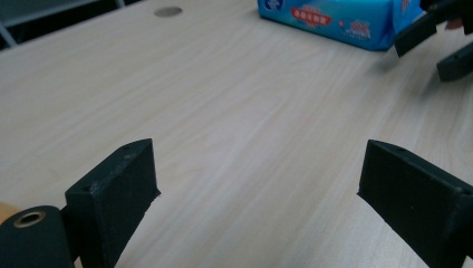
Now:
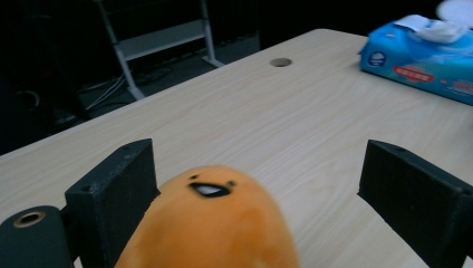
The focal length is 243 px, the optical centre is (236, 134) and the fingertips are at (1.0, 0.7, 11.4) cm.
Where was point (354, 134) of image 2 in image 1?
[240, 94]
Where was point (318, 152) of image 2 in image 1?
[190, 122]
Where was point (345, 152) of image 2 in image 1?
[224, 119]
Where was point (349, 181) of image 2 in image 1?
[222, 159]
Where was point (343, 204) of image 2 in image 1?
[209, 193]
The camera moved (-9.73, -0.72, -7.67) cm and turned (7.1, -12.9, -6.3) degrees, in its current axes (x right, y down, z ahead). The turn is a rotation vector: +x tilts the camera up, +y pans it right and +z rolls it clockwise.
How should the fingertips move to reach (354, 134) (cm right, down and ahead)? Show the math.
In image 1: (240, 94)
Lens distortion: small
Corrected for the turn = (240, 94) rotated by (-7.1, 12.9, 6.3) degrees = (298, 128)
Disparity in x = 298 − 354 = -56 px
Pixels from centre = 298 − 236 = 62 px
Depth = (focal length × move right − pixels from centre × move ahead) / disparity = (243 × (-9.73) − 62 × (-7.67)) / (-56) = (-2364.39 − (-475.54)) / (-56) = -1888.85 / (-56) = 33.7 cm
Right of the camera = (x − centre x) × depth / focal length = (354 − 236) × 33.7 / 243 = 16.4 cm
Down from the camera = (y − centre y) × depth / focal length = (134 − 134) × 33.7 / 243 = 0.0 cm
Offset = (right, down, depth) − fingertips = (16.4, 0.0, 33.7) − (1.0, 0.7, 11.4) = (15.4, -0.7, 22.3) cm
Between the fingers? no
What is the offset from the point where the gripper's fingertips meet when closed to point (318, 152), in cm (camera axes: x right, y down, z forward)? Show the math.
In image 1: (190, 122)
Lens distortion: small
Corrected for the turn = (190, 122) rotated by (-7.1, 12.9, 6.3) degrees = (245, 150)
Disparity in x = 245 − 318 = -73 px
Pixels from centre = 245 − 236 = 9 px
Depth = (focal length × move right − pixels from centre × move ahead) / disparity = (243 × (-9.73) − 9 × (-7.67)) / (-73) = (-2364.39 − (-69.03)) / (-73) = -2295.36 / (-73) = 31.4 cm
Right of the camera = (x − centre x) × depth / focal length = (318 − 236) × 31.4 / 243 = 10.6 cm
Down from the camera = (y − centre y) × depth / focal length = (152 − 134) × 31.4 / 243 = 2.3 cm
Offset = (right, down, depth) − fingertips = (10.6, 2.3, 31.4) − (1.0, 0.7, 11.4) = (9.6, 1.6, 20.0) cm
Between the fingers? no
